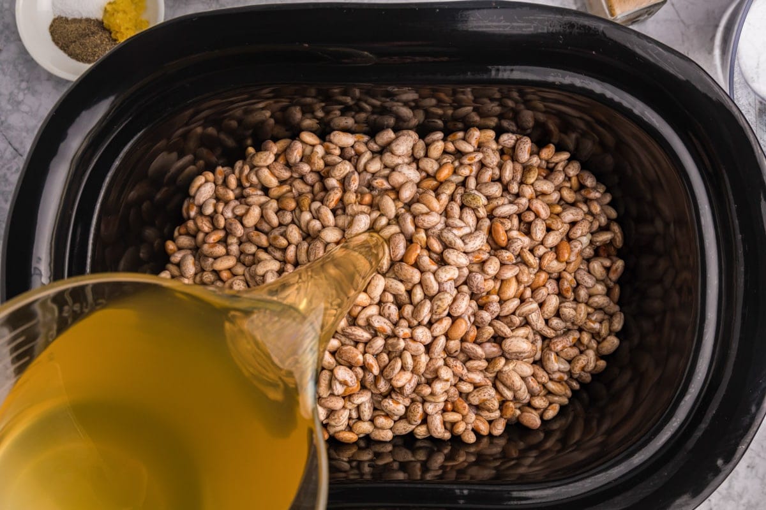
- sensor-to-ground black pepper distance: 48.5 cm
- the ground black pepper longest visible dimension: 3.3 cm
